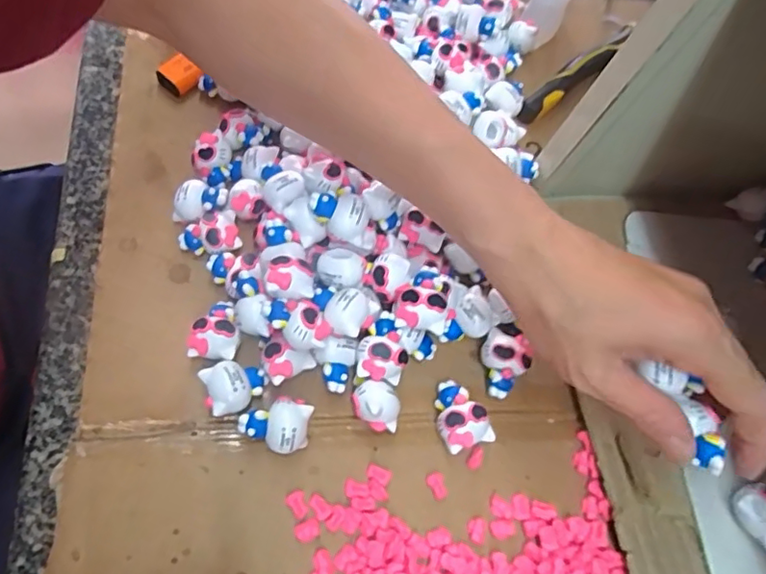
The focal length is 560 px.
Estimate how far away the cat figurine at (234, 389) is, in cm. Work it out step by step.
Endpoints: (197, 377), (264, 377)
True span ≈ 3.4 cm
Span in pixels = 264 − 197 = 67 px
Distance from the camera = focal length × true span / span in pixels = 560 × 3.4 / 67 = 28.4 cm
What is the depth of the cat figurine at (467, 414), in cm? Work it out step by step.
Endpoints: (444, 381), (470, 453)
True span ≈ 4.0 cm
Span in pixels = √((470 − 444)² + (453 − 381)²) = 77 px
Distance from the camera = focal length × true span / span in pixels = 560 × 4.0 / 77 = 29.1 cm
